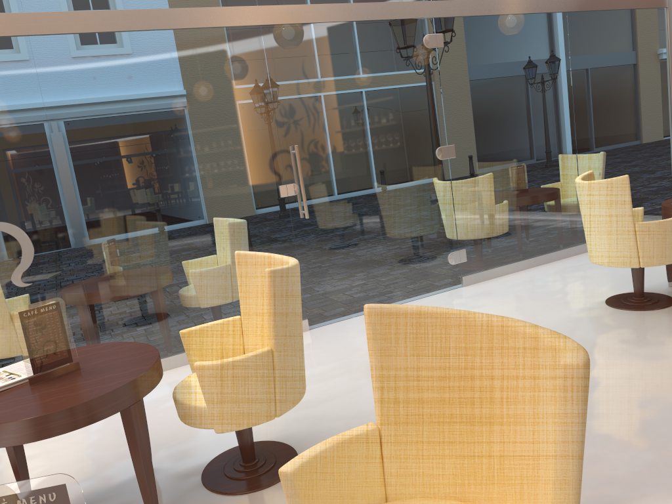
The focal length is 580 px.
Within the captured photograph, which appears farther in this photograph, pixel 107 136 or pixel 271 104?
pixel 271 104

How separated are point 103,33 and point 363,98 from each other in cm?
209

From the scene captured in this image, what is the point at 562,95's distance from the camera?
19.5ft

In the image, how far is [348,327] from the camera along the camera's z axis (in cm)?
488

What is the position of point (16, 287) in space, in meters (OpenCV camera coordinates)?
(-2.18, 0.24, 3.98)

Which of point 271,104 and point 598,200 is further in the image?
point 271,104

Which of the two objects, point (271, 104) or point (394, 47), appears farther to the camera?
point (394, 47)

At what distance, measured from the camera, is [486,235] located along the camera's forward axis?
18.7 ft

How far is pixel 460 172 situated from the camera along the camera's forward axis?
5494 millimetres

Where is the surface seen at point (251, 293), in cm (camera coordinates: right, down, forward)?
(-44, 22, 305)

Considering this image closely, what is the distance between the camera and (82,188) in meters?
4.10

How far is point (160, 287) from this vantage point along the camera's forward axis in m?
4.39

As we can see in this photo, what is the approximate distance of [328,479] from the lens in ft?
5.21

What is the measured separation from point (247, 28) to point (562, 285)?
11.3ft

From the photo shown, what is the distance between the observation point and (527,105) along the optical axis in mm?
5776

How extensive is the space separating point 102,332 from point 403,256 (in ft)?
8.57

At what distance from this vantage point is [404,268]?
5.32 meters

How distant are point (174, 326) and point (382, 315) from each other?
317 cm

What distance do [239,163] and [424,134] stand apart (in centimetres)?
176

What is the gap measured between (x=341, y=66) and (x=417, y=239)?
168 cm

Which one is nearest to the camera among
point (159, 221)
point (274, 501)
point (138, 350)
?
point (274, 501)

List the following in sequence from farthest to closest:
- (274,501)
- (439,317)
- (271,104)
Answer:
(271,104) > (274,501) > (439,317)

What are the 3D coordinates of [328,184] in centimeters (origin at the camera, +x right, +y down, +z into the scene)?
(-6, -57, 492)
